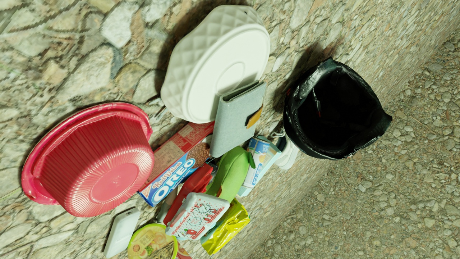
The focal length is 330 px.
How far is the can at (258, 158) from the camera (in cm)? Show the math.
Edges: (260, 139), (247, 187)
Physical size ≈ 13.5 cm
Size in pixels = √((260 - 247)² + (187 - 139)²) = 50 px
Depth = focal length × physical size / size in pixels = 330 × 13.5 / 50 = 89.1 cm
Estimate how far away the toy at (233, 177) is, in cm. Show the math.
Edges: (242, 147), (210, 195)
Physical size ≈ 14.6 cm
Size in pixels = √((242 - 210)² + (195 - 147)²) = 58 px
Depth = focal length × physical size / size in pixels = 330 × 14.6 / 58 = 83.1 cm
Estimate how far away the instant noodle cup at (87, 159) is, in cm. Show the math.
Edges: (24, 163), (153, 163)
Physical size ≈ 18.3 cm
Size in pixels = 153 - 24 = 129 px
Depth = focal length × physical size / size in pixels = 330 × 18.3 / 129 = 46.8 cm
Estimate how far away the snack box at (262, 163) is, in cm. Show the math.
Edges: (276, 147), (237, 195)
Physical size ≈ 17.9 cm
Size in pixels = √((276 - 237)² + (195 - 147)²) = 62 px
Depth = focal length × physical size / size in pixels = 330 × 17.9 / 62 = 95.3 cm
